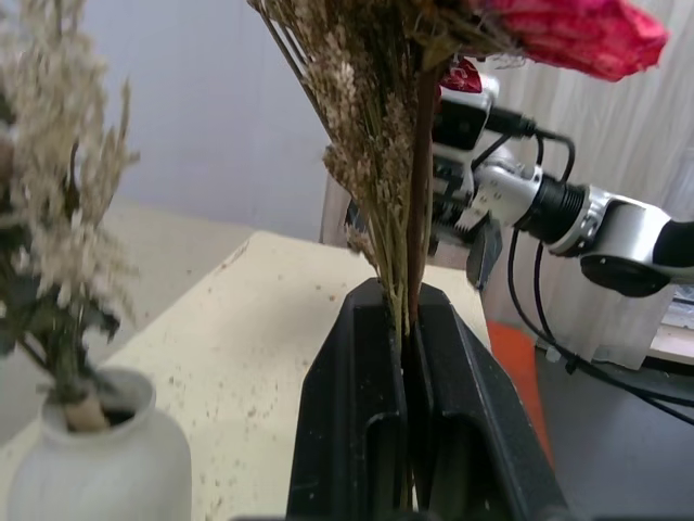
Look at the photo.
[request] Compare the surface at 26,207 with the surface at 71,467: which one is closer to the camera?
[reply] Looks like the surface at 26,207.
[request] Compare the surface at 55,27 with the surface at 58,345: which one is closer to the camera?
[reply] Looks like the surface at 55,27.
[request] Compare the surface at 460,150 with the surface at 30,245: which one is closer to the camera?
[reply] Looks like the surface at 30,245.
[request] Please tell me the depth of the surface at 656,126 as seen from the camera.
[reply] Somewhere near 115.7 cm.
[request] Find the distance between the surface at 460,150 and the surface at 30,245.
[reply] I'd say 25.5 cm.
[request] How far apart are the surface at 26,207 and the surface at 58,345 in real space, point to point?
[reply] 6.1 cm or so.
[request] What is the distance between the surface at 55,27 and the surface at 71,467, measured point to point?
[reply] 17.2 cm
